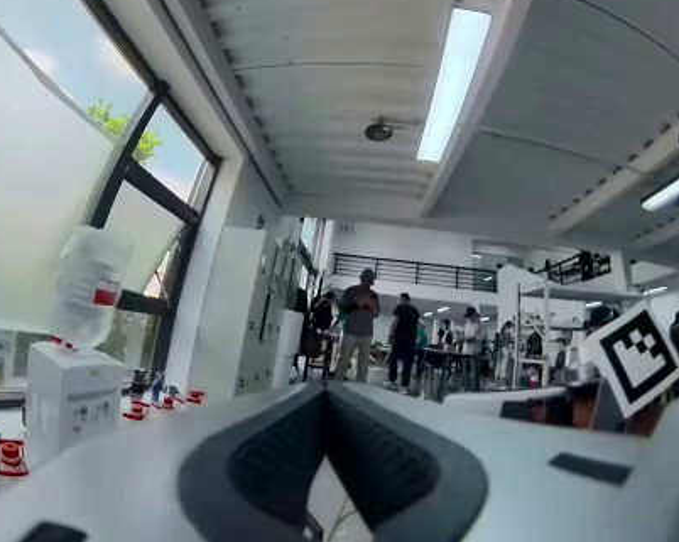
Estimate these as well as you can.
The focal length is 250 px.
**Work out how far point [308, 178] is from the camera's viewpoint. Answer in m.**
2.96

**Quick one: depth of point [406, 41]? Answer in m.**
1.22

**Estimate the distance between the camera and point [183, 159]. Answer in m.**
1.83

